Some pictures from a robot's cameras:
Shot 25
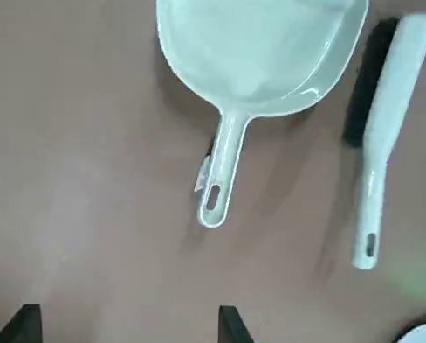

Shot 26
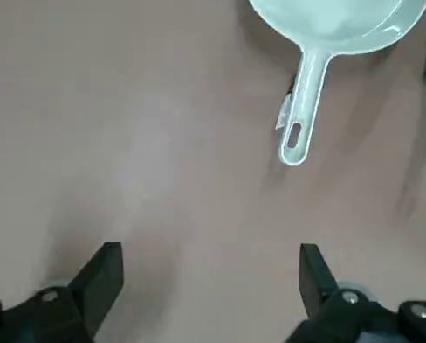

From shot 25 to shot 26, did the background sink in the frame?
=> no
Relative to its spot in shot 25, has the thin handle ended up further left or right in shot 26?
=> right
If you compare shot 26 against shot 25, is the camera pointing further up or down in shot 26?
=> down
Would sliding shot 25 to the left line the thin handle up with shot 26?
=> no
